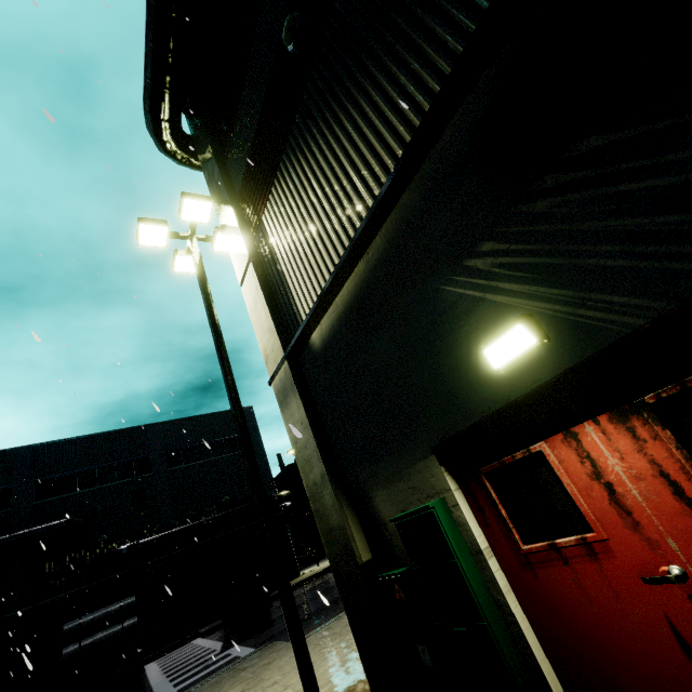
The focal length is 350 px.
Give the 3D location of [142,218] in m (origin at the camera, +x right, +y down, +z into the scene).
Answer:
(-4.86, -3.03, 8.24)

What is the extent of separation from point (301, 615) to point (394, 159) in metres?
16.2

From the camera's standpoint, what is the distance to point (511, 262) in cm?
294

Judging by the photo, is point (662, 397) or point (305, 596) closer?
point (662, 397)

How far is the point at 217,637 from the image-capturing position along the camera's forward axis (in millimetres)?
17562

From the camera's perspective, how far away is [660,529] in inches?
92.5

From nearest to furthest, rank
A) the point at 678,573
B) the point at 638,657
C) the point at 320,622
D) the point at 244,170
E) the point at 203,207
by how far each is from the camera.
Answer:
the point at 678,573 → the point at 638,657 → the point at 244,170 → the point at 203,207 → the point at 320,622

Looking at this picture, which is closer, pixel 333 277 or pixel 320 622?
pixel 333 277

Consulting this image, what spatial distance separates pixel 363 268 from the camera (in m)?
4.55

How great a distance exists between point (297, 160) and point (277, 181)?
32.6 inches

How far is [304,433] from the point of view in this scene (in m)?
5.82

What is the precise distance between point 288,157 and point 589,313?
17.8ft

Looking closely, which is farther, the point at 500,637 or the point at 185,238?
the point at 185,238

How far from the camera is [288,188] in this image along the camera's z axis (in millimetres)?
6109

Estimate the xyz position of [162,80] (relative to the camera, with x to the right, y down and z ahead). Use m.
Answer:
(-4.76, -6.90, 8.99)

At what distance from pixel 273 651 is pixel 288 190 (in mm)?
11228

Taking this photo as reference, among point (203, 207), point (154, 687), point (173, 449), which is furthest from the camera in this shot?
point (173, 449)

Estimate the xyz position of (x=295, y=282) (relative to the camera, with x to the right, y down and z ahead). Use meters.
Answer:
(-0.89, -1.12, 6.13)

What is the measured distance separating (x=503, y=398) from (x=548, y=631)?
206 centimetres

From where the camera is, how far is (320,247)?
538 cm

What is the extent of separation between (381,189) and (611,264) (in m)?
2.33

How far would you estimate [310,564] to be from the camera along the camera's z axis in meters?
36.8

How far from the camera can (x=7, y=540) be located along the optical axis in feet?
67.6
